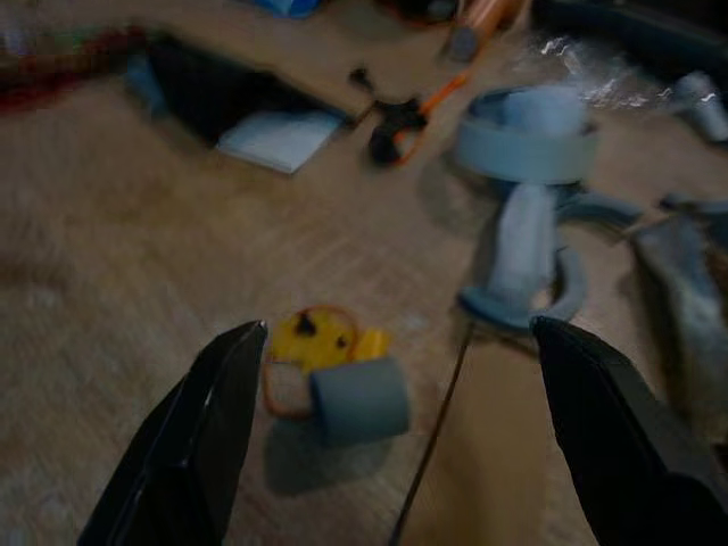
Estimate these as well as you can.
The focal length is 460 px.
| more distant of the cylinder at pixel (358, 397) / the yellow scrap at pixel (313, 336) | yellow scrap |
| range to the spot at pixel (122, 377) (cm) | 18.0 |
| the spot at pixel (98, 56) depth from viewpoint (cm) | 31.0 |
